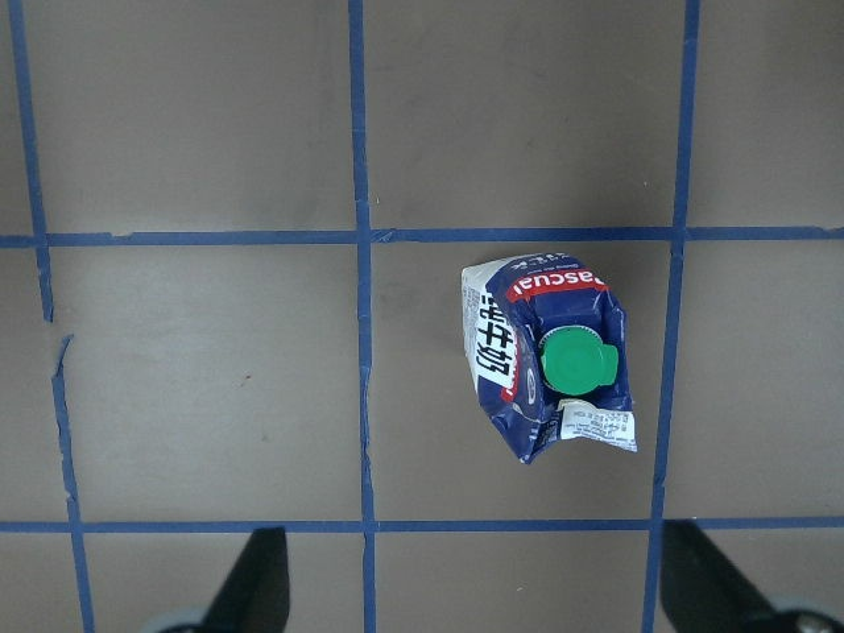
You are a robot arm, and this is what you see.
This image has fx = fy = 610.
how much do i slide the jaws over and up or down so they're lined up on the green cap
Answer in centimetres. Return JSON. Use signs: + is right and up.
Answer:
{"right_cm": 5.9, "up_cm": 2.5}
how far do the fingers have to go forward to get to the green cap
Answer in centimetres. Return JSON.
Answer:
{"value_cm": 12.7}
